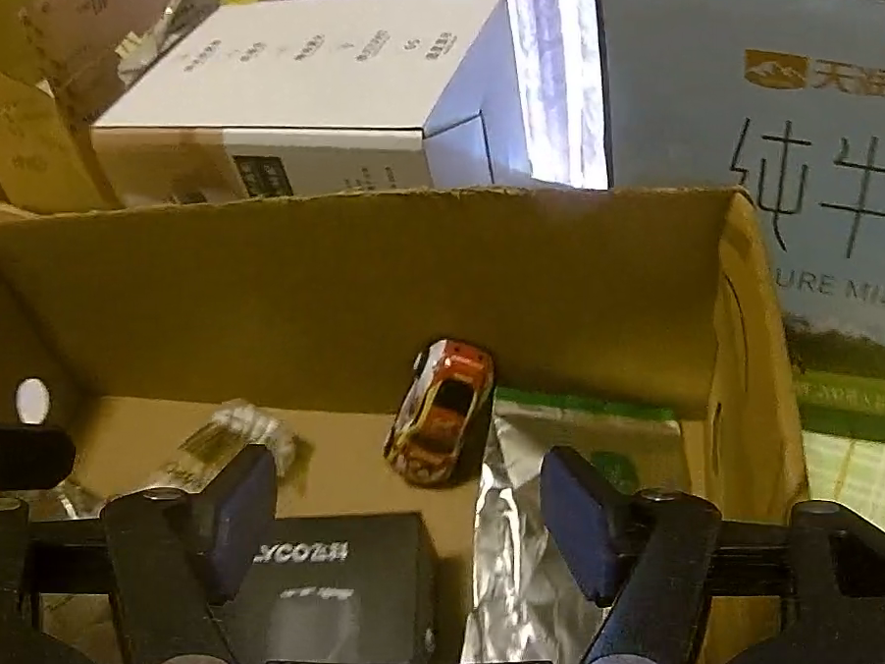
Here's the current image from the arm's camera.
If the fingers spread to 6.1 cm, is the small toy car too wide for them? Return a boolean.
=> false
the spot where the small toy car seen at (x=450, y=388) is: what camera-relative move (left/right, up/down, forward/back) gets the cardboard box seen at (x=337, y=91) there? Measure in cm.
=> 4.6 cm right, 12.1 cm down and 2.2 cm back
